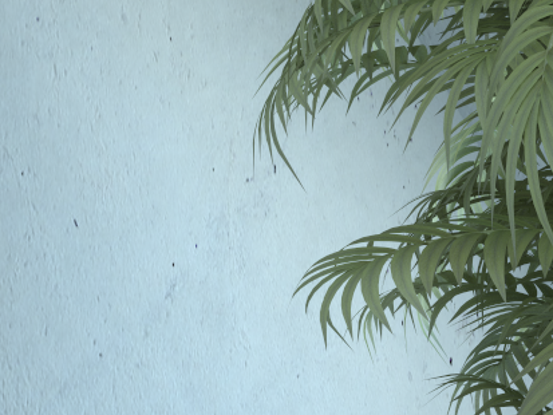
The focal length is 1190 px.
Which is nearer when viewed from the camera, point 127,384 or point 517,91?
point 517,91

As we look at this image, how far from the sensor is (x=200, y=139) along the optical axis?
2.14m

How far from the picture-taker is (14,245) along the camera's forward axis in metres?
1.87

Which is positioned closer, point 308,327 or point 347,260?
point 347,260

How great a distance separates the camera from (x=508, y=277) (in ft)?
4.59

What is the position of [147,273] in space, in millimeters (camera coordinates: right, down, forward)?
(-223, 115, 2049)

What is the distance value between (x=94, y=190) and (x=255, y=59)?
1.47 ft

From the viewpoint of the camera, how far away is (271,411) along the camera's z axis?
87.5 inches

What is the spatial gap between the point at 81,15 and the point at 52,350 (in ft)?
1.84

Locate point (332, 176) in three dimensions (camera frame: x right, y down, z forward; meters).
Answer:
(0.11, -0.06, 2.36)

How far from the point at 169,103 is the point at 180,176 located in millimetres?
130

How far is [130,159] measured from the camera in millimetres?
2038

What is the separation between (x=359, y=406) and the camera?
2379mm

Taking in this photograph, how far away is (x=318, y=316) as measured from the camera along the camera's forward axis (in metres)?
2.31

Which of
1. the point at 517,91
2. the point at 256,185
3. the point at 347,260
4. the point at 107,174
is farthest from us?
the point at 256,185

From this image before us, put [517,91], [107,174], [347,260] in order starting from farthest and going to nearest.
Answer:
[107,174]
[347,260]
[517,91]

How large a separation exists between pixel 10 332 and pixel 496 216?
100 centimetres

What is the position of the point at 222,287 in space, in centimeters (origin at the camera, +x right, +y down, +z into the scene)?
(-10, 15, 216)

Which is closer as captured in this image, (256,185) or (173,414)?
(173,414)

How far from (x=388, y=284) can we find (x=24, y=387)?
870 millimetres

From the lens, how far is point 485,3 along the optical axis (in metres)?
1.01

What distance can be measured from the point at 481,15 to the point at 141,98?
76cm

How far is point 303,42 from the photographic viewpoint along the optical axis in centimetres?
103
